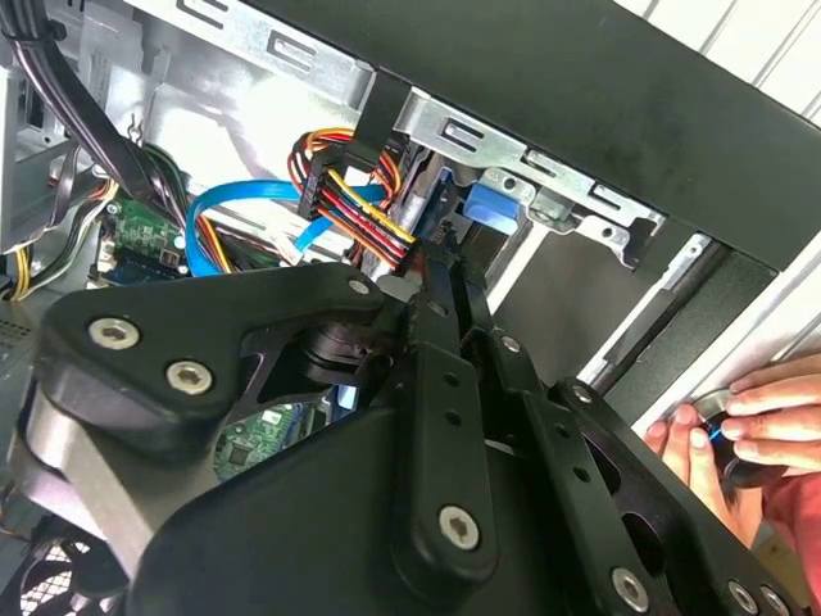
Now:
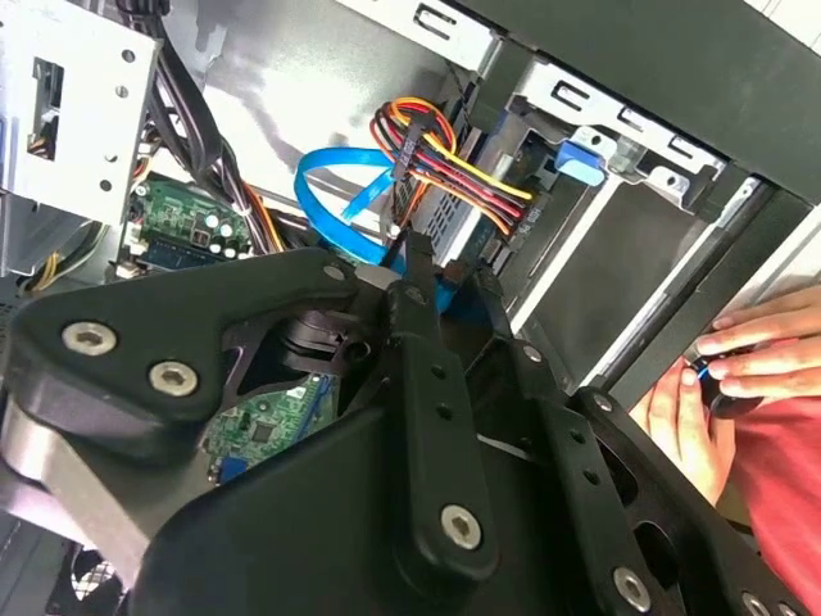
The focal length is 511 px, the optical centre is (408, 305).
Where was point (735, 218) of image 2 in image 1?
[683, 280]
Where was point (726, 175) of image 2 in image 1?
[667, 230]
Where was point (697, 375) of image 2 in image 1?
[708, 436]
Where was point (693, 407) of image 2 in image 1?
[705, 471]
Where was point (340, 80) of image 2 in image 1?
[311, 104]
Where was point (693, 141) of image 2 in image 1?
[618, 191]
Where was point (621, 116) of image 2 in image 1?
[525, 158]
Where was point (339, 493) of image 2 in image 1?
on the gripper
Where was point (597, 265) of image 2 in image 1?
[563, 313]
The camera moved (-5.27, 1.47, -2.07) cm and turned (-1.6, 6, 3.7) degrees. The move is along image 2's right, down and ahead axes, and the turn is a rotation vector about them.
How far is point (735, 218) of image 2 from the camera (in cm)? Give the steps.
Same point in image 1: (683, 280)
Lens distortion: small
Corrected for the turn = (683, 280) rotated by (1.6, -6, -3.7) degrees = (615, 252)
Disparity in x = 615 - 735 = -120 px
Pixels from centre = 615 - 408 = 207 px
Depth = (focal length * move right - pixels from centre * move ahead) / disparity = (511 * (-5.27) - 207 * (-2.07)) / (-120) = (-2692.97 - (-428.49)) / (-120) = -2264.48 / (-120) = 18.9 cm
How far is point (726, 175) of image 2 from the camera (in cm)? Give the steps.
Same point in image 1: (667, 230)
Lens distortion: small
Corrected for the turn = (667, 230) rotated by (1.6, -6, -3.7) degrees = (598, 205)
Disparity in x = 598 - 726 = -128 px
Pixels from centre = 598 - 408 = 190 px
Depth = (focal length * move right - pixels from centre * move ahead) / disparity = (511 * (-5.27) - 190 * (-2.07)) / (-128) = (-2692.97 - (-393.3)) / (-128) = -2299.67 / (-128) = 18.0 cm
